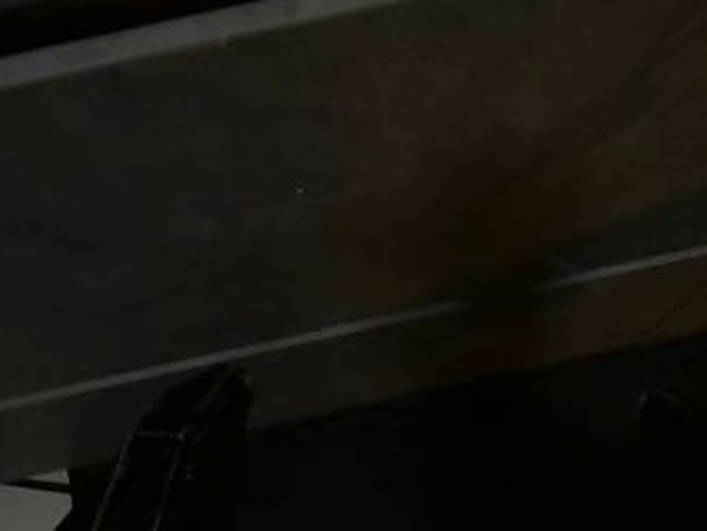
Is pixel (313,225) in front of pixel (223,99), as seen from the camera? Yes or no?
No.
Do you think pixel (336,145) or pixel (194,259) is closer to the camera?
The nearer one is pixel (336,145).
Need depth of pixel (567,13) from the camera. (Unit: cm)
Its depth is about 18 cm.
